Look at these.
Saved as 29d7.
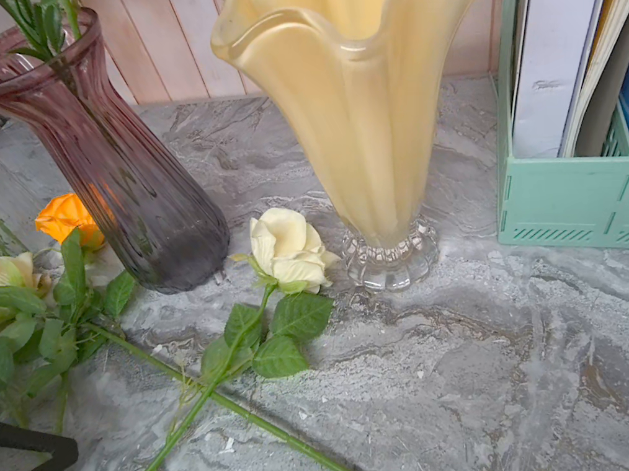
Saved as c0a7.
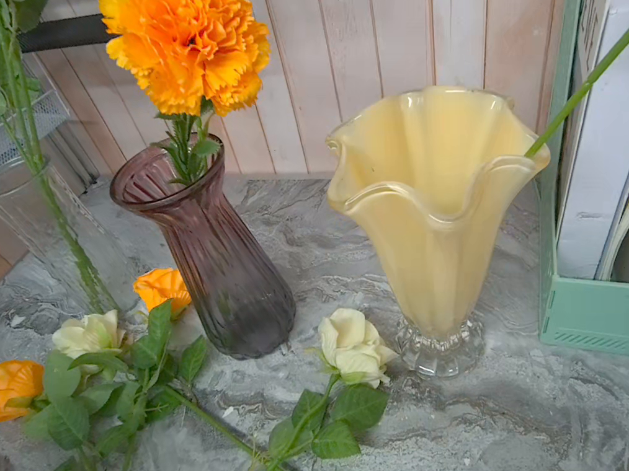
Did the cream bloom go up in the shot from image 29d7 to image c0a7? No
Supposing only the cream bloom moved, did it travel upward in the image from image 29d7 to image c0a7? No
